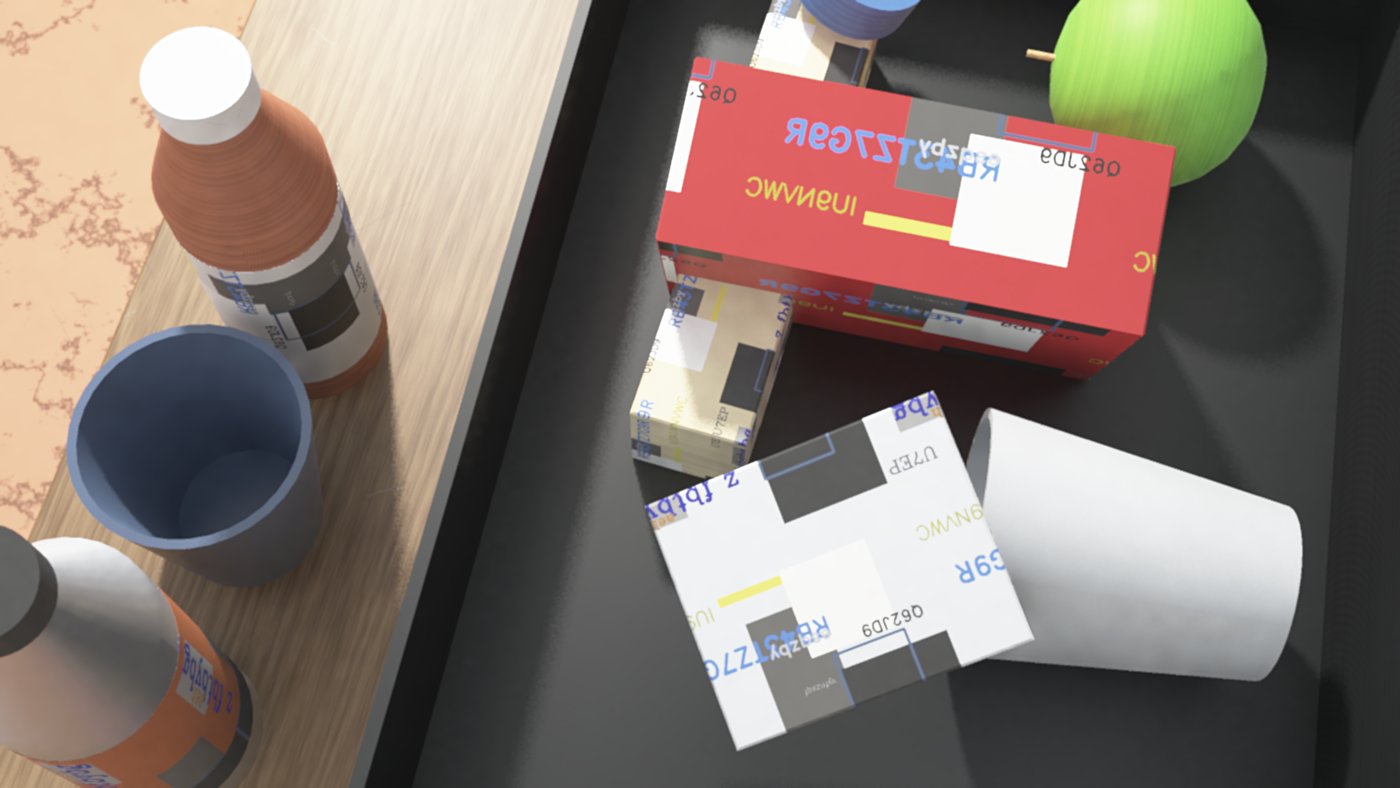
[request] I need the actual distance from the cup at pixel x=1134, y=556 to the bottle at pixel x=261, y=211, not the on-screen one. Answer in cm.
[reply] 28.0cm
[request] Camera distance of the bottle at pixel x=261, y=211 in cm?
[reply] 48.1cm
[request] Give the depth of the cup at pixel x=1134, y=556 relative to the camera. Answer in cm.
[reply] 49.6cm
